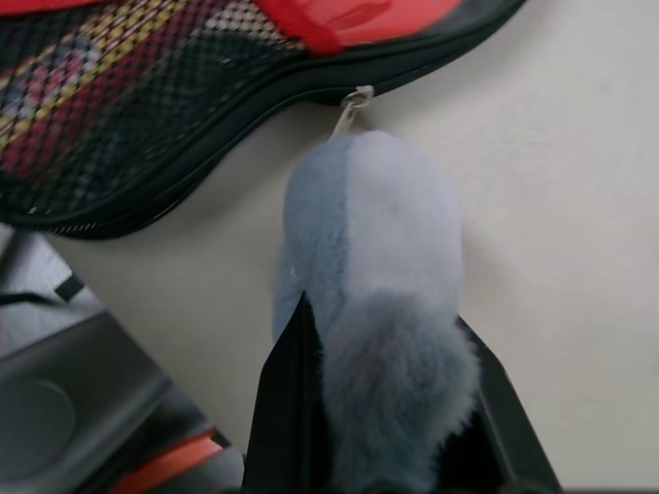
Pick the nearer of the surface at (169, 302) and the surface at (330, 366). the surface at (330, 366)
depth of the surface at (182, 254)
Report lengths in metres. roughly 0.162 meters
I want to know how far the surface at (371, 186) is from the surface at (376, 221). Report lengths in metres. roughly 0.008 meters
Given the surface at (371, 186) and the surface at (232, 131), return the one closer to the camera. the surface at (371, 186)
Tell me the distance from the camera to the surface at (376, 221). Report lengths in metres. roughly 0.072 meters
